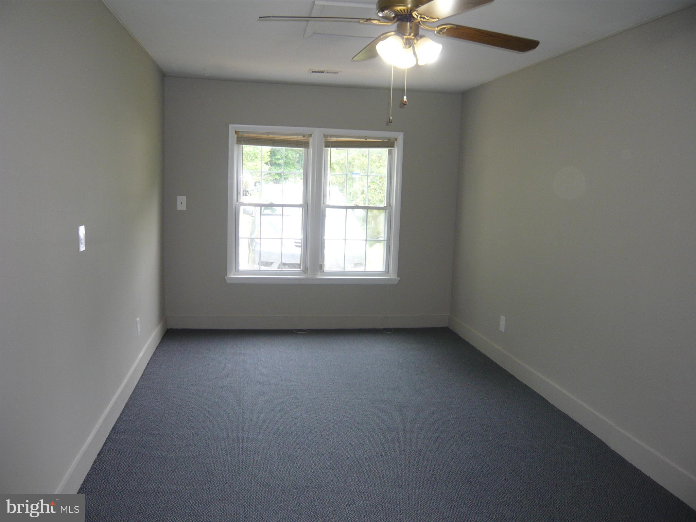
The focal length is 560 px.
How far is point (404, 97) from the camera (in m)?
2.38
